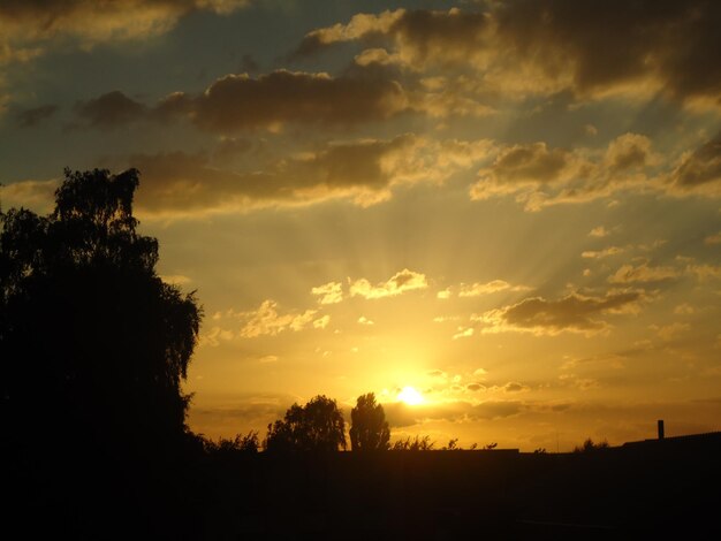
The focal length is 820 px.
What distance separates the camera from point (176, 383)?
134 ft

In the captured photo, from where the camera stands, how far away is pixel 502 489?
52875mm

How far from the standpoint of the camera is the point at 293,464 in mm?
56219

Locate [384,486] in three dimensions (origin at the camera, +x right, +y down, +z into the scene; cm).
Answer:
(159, 1456, 5553)

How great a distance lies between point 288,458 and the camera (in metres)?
56.8

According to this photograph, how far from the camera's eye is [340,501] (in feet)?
180

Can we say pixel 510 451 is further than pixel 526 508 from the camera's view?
Yes

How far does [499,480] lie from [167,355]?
2504 cm

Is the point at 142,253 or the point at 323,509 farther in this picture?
the point at 323,509

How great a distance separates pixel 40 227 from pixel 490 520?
25.3 meters

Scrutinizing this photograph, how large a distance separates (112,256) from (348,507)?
80.8 ft

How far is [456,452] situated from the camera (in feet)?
183

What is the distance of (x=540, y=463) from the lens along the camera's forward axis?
5678cm

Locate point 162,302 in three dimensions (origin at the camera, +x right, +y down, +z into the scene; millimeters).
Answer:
(-9342, 1498, 38969)

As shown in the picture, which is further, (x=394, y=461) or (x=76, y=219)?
(x=394, y=461)

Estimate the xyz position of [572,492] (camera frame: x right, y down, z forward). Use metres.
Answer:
(9.94, 10.37, 38.53)

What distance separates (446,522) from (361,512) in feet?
40.8

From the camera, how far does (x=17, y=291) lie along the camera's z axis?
36.3m

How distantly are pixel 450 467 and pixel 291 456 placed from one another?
1105cm

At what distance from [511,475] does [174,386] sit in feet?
84.3

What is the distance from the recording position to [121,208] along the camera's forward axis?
41406mm
